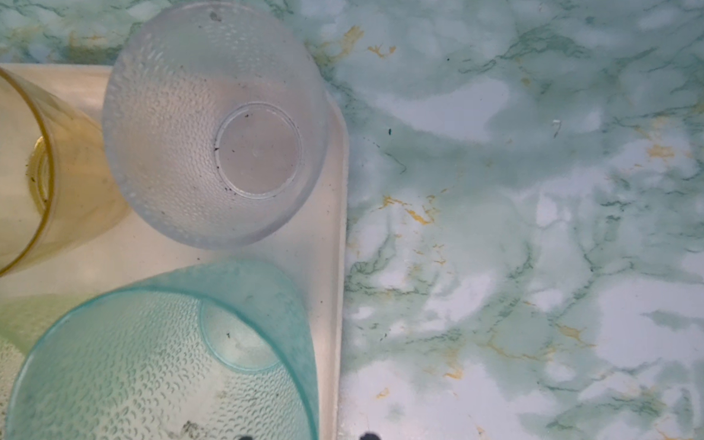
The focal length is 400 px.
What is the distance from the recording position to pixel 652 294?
0.729ft

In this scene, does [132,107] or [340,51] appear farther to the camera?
[340,51]

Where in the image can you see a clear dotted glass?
(209,124)

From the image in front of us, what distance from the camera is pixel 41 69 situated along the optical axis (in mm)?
183

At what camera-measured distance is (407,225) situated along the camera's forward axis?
211mm

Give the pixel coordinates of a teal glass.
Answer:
[136, 407]

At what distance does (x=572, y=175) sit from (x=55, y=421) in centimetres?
23.4

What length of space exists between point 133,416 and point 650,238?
248 mm

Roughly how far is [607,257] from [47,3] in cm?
31.4

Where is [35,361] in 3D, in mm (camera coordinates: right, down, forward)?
(-77, 33, 88)

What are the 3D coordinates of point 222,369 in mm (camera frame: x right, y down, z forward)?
(-67, 72, 198)

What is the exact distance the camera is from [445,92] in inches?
8.25

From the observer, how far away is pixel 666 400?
22.6 cm

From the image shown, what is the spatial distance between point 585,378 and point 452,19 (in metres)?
0.186

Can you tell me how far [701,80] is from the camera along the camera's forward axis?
0.219 m

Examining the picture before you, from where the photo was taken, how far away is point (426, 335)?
21.5 cm

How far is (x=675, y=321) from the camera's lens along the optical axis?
0.224m

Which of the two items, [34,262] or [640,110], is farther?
[640,110]

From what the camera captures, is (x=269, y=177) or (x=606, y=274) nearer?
(x=269, y=177)
